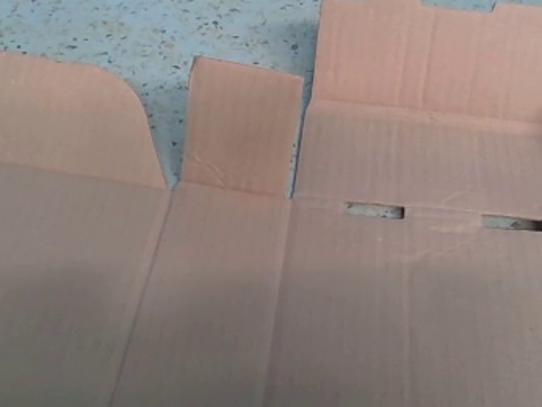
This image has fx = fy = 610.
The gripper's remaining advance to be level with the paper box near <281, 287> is 0.081 m.
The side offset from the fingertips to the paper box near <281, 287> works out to 0.002 m to the right.
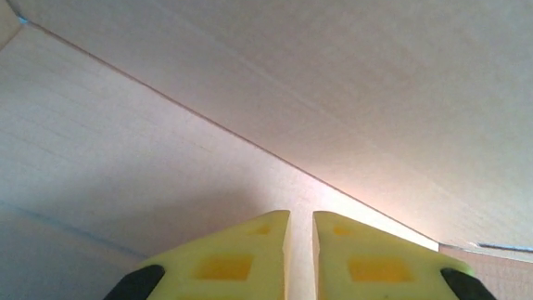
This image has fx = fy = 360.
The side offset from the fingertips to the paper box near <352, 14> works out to 0.007 m to the right.
